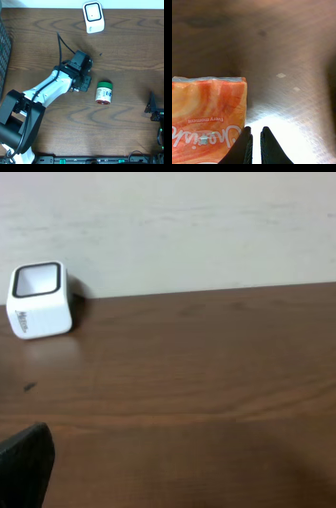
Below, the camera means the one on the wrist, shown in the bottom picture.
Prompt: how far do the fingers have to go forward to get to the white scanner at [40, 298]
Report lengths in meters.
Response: 0.369 m

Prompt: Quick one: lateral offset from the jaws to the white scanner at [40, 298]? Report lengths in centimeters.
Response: left 24.6 cm

